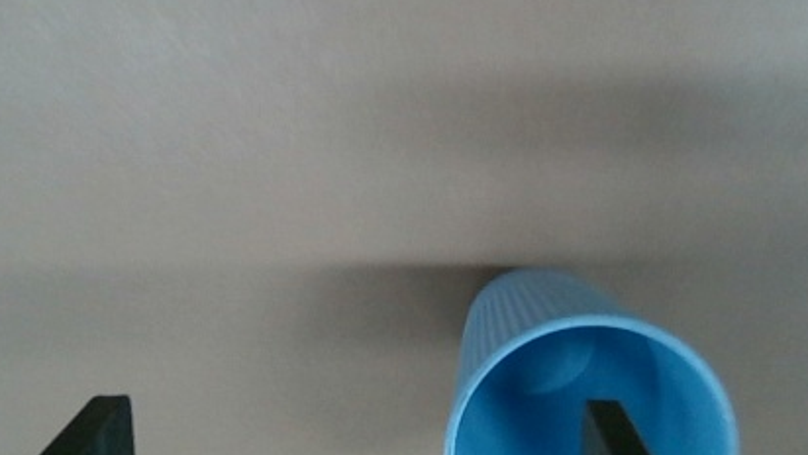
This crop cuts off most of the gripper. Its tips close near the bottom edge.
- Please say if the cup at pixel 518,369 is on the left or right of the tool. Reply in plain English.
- Relative to the gripper, the cup at pixel 518,369 is on the right.
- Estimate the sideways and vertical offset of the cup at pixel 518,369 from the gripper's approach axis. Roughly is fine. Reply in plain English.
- The alignment correction needed for the cup at pixel 518,369 in the tool frame is 0.06 metres right and 0.04 metres down.
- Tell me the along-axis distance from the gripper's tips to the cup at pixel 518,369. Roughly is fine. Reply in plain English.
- Depth-wise, along the approach, the cup at pixel 518,369 lies in front of the fingers by 0.14 metres.
